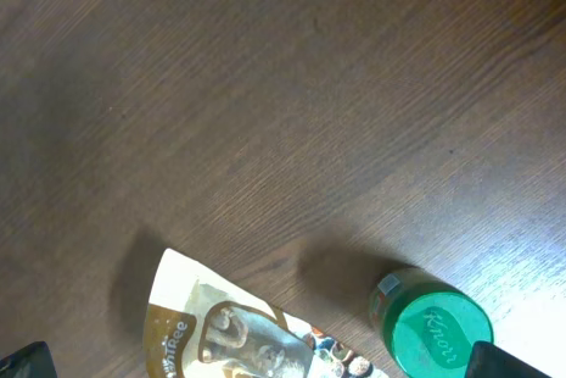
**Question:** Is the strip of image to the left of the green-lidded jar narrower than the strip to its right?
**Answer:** no

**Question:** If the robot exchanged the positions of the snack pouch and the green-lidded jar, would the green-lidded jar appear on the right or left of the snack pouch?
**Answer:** left

